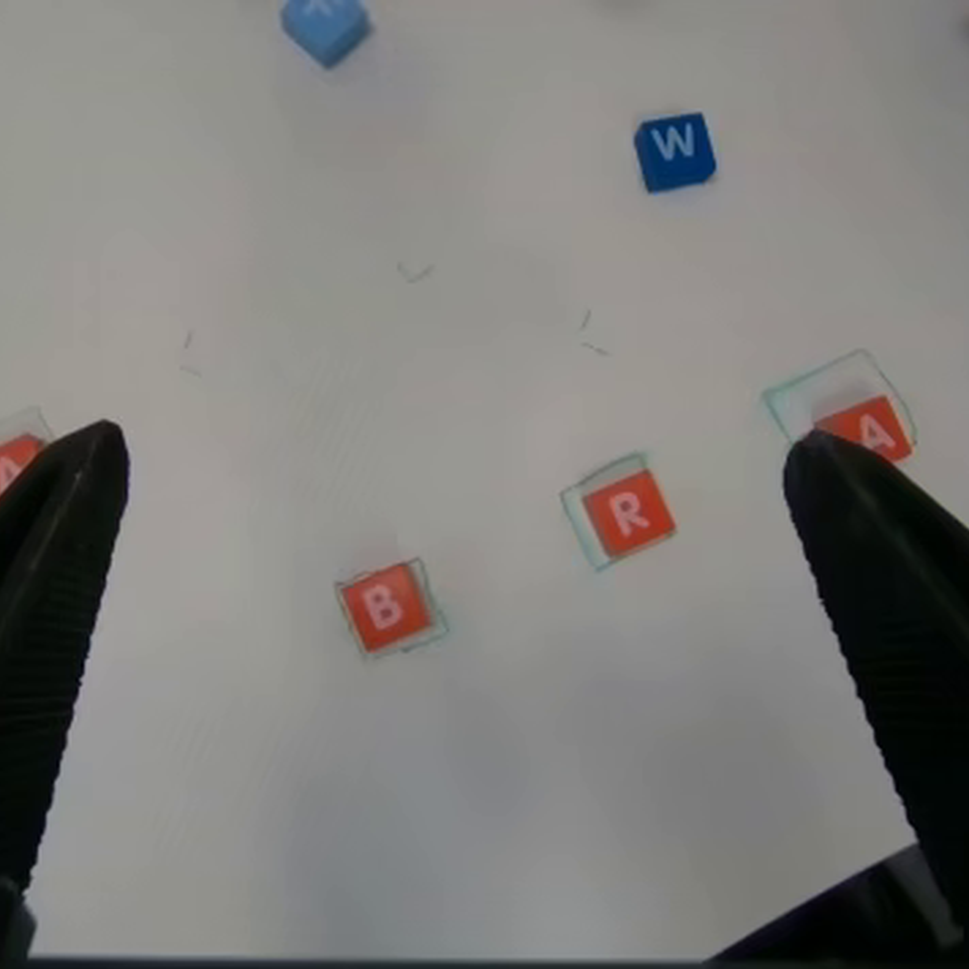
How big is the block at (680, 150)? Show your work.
Physical span ≈ 3.3 cm
Endpoints: (640, 159), (709, 144)
Span in pixels = √((709 − 640)² + (159 − 144)²) = 71 px
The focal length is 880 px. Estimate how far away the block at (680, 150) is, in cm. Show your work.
Distance = focal length × physical span ÷ span in pixels = 880 × 3.3 ÷ 71 = 40.9 cm
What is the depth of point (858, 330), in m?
0.41
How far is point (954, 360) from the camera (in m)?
0.41
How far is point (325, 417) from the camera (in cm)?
40.1
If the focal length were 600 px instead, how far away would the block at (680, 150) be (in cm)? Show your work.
Distance = focal length × physical span ÷ span in pixels = 600 × 3.3 ÷ 71 = 27.9 cm
